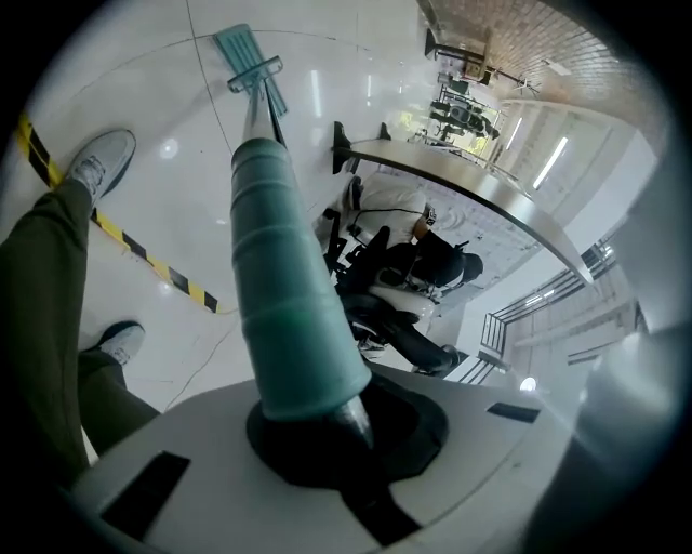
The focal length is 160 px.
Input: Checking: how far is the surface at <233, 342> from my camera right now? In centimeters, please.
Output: About 67.5 centimeters
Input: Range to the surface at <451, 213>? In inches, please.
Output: About 46.8 inches
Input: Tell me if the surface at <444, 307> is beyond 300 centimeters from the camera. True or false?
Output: False
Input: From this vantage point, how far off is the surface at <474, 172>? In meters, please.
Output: About 0.754 meters
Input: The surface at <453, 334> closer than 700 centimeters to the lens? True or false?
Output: True
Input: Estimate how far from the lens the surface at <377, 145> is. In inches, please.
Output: About 31.7 inches
